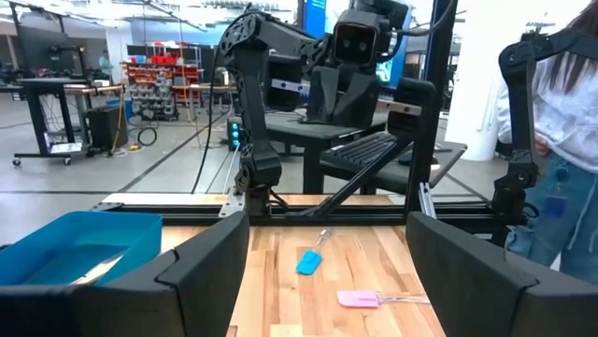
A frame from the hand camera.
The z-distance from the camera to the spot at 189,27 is 4.77 meters.
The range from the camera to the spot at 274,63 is 0.34 meters.
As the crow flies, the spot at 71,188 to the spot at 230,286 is 3.53 meters.
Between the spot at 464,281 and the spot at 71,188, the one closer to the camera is the spot at 464,281.
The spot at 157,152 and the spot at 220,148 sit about 0.84 meters from each other.
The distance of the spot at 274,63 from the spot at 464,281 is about 0.31 meters.
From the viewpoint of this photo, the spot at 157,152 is 4.06 meters away.
